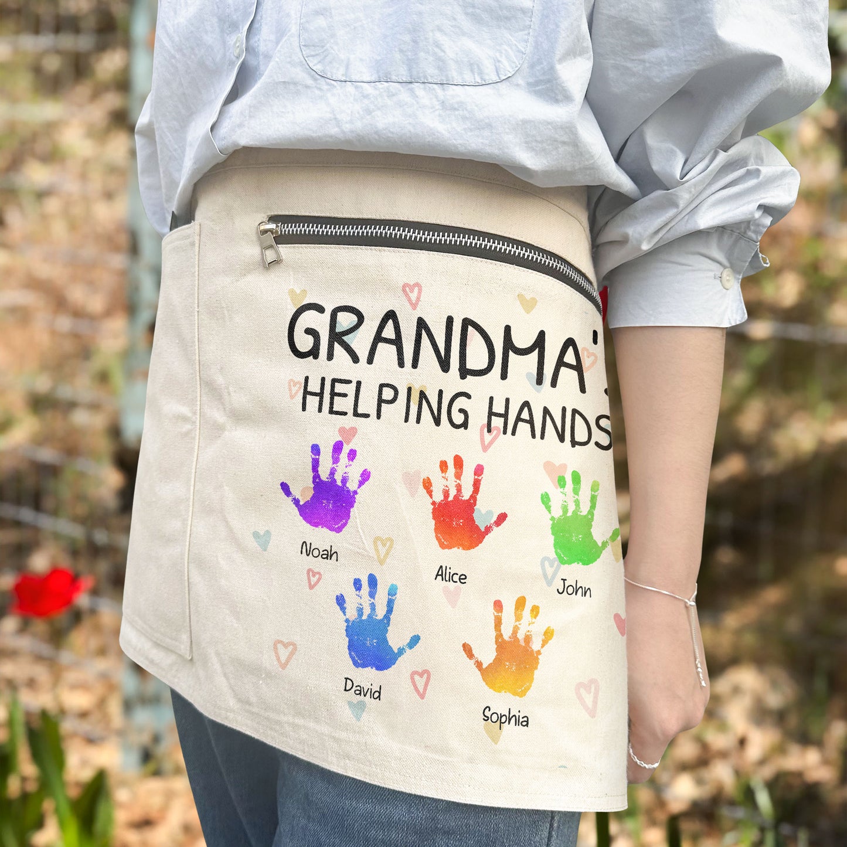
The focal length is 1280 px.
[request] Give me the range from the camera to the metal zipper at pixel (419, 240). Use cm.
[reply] It's 80.7 cm away.
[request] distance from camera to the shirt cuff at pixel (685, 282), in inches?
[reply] I'd say 34.0 in.
